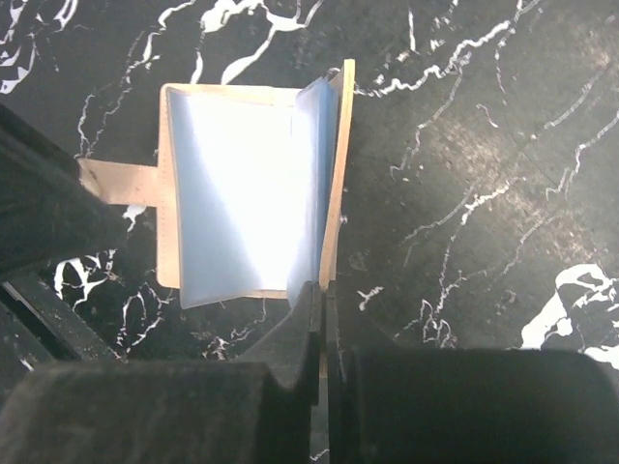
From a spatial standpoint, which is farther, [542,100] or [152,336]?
[152,336]

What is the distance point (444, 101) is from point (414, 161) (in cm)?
3.1

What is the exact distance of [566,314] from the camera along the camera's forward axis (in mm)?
187

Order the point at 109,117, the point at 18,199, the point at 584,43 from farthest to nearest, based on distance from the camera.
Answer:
1. the point at 109,117
2. the point at 584,43
3. the point at 18,199

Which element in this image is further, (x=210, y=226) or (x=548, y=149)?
(x=210, y=226)

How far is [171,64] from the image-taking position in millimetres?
223

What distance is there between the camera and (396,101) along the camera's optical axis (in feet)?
0.64

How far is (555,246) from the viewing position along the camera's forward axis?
0.608ft

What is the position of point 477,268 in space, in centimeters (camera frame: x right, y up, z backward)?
(8.0, -1.7, -19.5)

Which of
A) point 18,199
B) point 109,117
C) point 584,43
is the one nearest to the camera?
point 18,199

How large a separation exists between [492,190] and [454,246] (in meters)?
0.03

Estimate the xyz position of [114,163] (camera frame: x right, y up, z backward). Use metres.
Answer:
(-0.107, 0.038, -0.237)

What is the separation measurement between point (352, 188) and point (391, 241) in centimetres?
3.2

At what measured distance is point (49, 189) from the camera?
0.450 feet

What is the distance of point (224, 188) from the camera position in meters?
0.21

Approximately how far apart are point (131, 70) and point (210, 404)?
0.771 feet

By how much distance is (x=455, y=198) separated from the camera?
0.637 feet

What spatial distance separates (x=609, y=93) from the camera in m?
0.17

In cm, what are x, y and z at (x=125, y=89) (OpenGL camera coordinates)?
(-9.9, 7.7, -23.1)

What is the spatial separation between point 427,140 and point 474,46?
0.05m

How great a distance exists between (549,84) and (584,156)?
3.5cm

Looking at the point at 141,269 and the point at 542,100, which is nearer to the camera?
the point at 542,100

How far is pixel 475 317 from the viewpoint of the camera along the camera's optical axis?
0.20 metres
